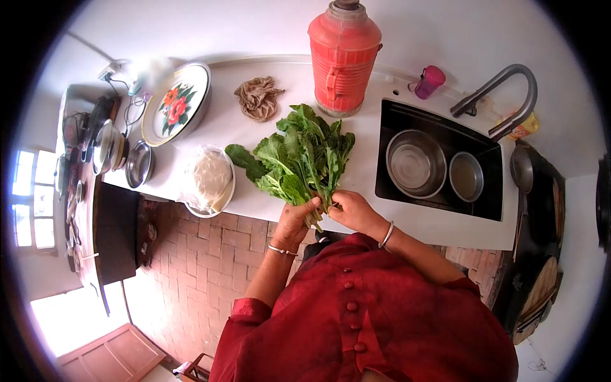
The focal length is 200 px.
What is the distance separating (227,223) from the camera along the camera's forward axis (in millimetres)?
1336

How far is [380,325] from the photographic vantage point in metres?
0.181

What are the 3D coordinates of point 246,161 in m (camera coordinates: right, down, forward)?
(-0.214, -0.135, 0.584)

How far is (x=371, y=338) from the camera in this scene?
0.163m

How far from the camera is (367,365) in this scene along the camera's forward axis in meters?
0.130

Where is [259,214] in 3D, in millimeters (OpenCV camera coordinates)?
(-164, 33, 579)

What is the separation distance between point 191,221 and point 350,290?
1541mm

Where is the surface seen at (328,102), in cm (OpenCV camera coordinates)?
(4.3, -29.2, 50.9)

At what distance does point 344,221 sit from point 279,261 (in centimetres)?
15.5

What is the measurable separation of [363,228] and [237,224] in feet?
3.787

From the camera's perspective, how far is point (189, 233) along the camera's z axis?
1351 mm

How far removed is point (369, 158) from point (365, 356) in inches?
20.72

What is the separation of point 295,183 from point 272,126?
0.946 feet

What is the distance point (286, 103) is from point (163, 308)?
2.155 m

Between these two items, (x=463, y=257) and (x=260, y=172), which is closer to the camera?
(x=260, y=172)

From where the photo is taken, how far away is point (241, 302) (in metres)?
0.336

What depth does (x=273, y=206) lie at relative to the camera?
0.578m

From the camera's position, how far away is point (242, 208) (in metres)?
0.571

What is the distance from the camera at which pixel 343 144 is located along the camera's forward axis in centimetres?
53.0
